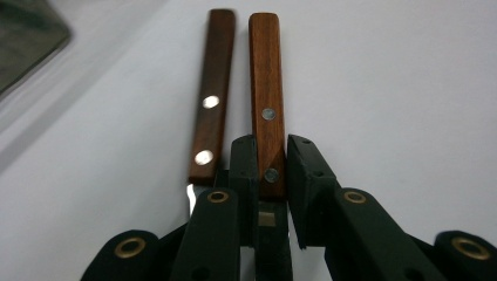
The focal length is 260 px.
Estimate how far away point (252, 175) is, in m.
0.07
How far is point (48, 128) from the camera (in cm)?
12.2
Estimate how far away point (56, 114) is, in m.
0.12
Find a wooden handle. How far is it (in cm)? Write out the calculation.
Location: (212, 96)
Edge pixels: (199, 95), (226, 98)
Apparent span = √((226 - 199)² + (98 - 95)²) = 27 px
Real span ≈ 1.3 cm
Depth = focal length × real span / apparent span = 260 × 1.3 / 27 = 12.5 cm
